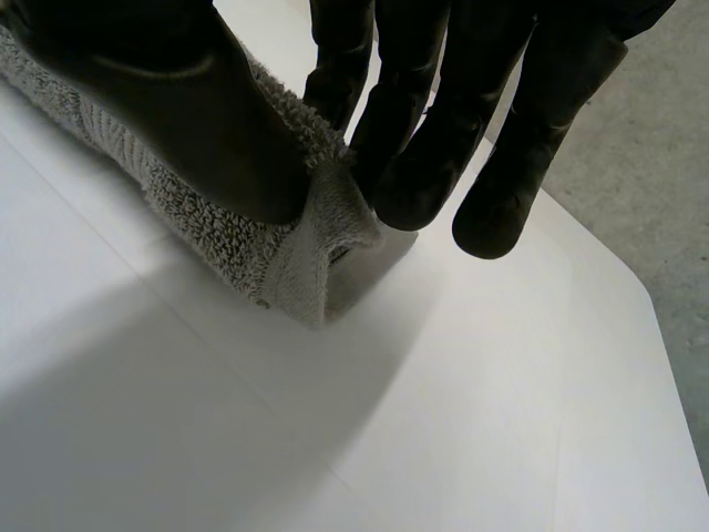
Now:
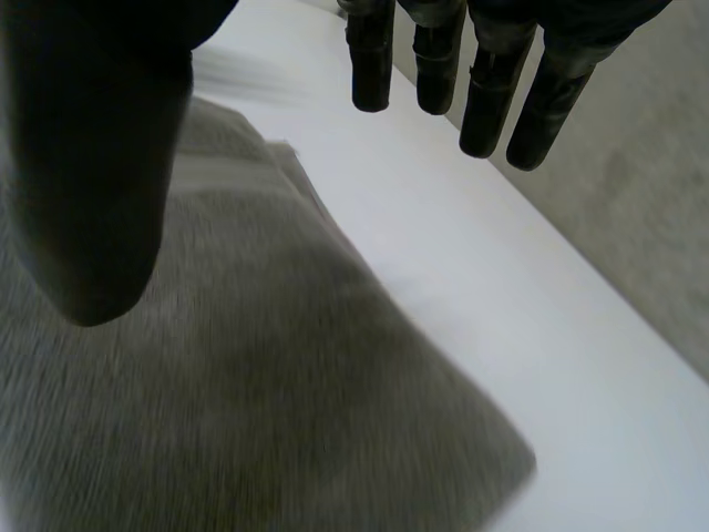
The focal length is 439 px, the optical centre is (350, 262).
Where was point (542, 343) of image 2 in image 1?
[266, 18]
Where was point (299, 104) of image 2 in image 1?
out of view
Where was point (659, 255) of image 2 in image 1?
out of view
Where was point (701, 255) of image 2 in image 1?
out of view
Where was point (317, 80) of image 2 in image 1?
out of view
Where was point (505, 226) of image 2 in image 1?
out of view
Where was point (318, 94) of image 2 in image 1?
out of view
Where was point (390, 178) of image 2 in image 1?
out of view
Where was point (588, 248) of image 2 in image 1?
out of view
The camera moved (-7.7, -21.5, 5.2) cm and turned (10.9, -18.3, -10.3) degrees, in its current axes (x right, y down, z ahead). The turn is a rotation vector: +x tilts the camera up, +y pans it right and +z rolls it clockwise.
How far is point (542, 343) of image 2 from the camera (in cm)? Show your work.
Same point in image 1: (266, 18)
Lens distortion: small
Corrected for the turn = (266, 18) rotated by (-10.9, 18.3, 10.3) degrees = (443, 119)
Disparity in y = 119 - 343 = -224 px
Pixels from centre = 119 - 262 = -143 px
Depth = (focal length * move down - pixels from centre * move ahead) / disparity = (439 * (-21.5) - (-143) * 5.2) / (-224) = (-9438.5 - (-743.6)) / (-224) = -8694.9 / (-224) = 38.8 cm
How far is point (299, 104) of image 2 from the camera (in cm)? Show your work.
Same point in image 1: out of view, so can't triangulate
Depth ≈ 47.0 cm
